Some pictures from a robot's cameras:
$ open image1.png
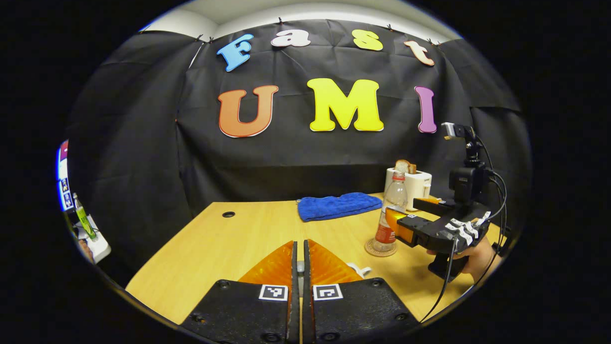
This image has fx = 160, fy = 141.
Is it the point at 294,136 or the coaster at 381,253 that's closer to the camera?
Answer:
The coaster at 381,253.
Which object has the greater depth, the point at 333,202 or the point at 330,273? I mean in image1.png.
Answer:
The point at 333,202.
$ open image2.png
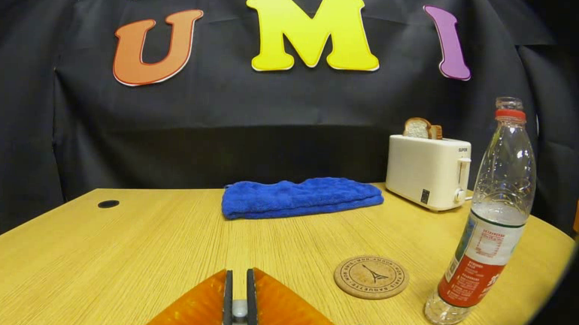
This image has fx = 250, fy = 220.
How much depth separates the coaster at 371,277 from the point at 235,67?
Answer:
32.3 cm.
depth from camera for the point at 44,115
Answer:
44.9 cm.
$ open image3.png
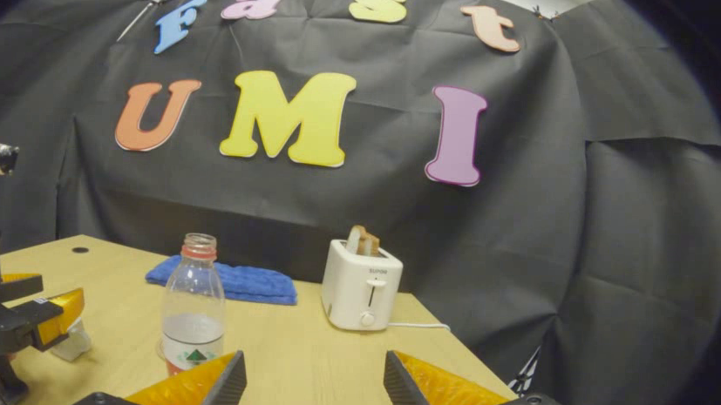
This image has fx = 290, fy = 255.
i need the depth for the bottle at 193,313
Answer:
18.5 cm.
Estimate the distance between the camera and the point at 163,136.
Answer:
71.1 cm.
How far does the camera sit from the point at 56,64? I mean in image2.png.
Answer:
46.1 cm.
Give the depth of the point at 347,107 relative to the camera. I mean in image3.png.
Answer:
71.6 cm.
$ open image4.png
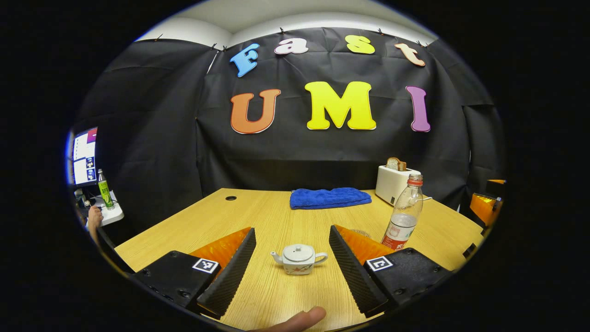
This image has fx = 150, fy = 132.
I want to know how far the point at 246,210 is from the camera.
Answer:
49.9 cm.
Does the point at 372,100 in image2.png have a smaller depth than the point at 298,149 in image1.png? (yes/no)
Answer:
Yes.
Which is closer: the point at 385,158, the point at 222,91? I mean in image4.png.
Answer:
The point at 385,158.
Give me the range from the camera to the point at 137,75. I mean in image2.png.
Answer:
53.3 cm.
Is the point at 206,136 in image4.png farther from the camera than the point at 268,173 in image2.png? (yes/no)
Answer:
Yes.
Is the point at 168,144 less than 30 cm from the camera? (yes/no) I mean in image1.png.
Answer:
No.
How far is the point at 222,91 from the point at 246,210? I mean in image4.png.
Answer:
81.1 cm.
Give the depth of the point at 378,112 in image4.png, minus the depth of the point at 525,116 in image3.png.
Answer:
-9.6 cm.
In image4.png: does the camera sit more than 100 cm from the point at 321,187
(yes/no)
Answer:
No.
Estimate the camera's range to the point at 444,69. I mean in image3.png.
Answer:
70.7 cm.
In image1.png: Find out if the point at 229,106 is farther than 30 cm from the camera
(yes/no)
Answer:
Yes.
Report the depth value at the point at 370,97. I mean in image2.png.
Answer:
56.1 cm.
